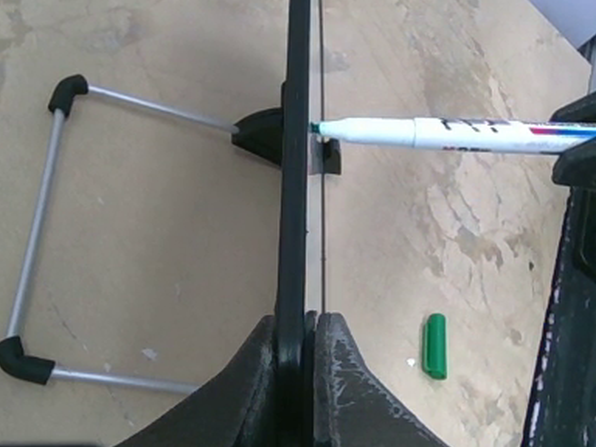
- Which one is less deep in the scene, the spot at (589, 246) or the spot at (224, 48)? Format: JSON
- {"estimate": "spot at (224, 48)"}
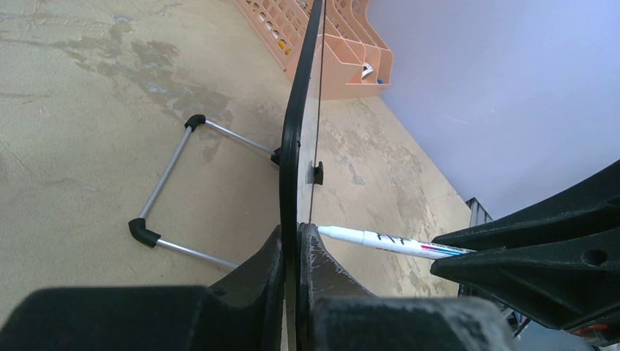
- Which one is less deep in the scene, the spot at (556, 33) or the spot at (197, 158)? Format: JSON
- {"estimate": "spot at (197, 158)"}
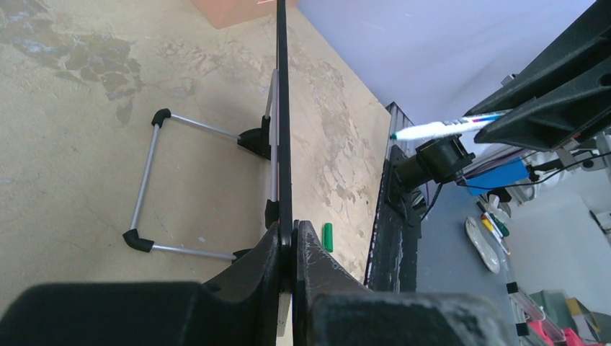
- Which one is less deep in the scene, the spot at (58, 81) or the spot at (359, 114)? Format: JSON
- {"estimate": "spot at (58, 81)"}
